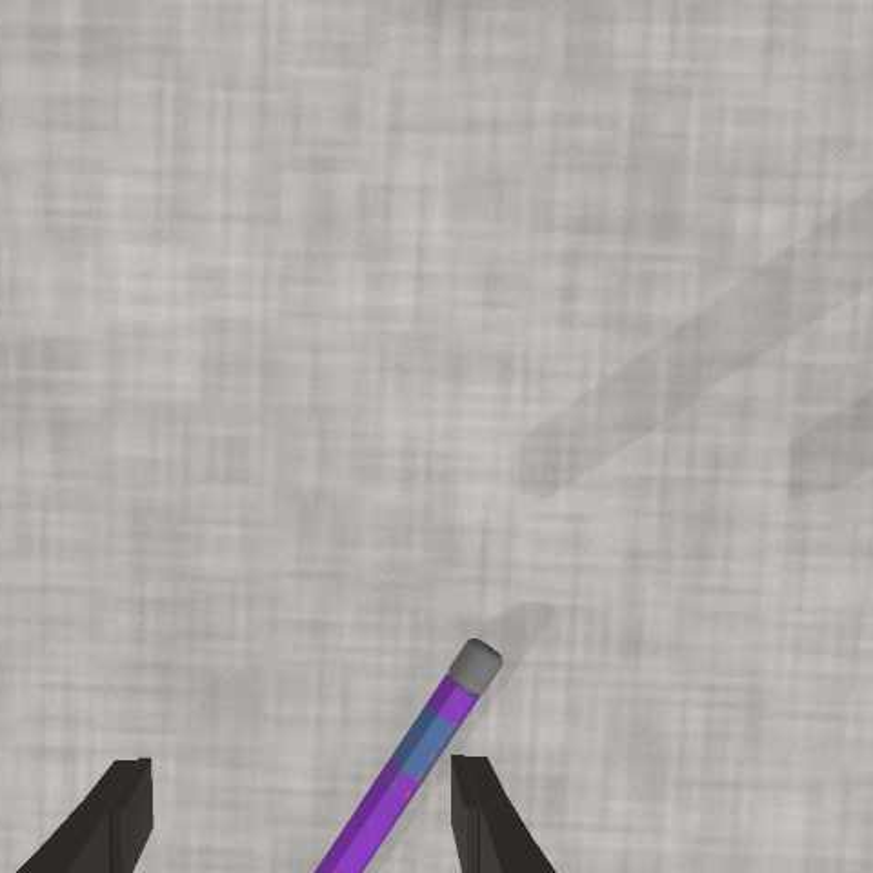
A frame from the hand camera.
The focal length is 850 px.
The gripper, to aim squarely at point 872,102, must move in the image up.
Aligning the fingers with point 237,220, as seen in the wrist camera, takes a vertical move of 10.8 centimeters up.
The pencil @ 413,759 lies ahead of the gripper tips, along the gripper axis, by 3.9 centimeters.
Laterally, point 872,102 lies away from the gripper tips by 12.3 centimeters to the right.
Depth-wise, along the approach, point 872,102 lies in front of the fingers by 4.5 centimeters.
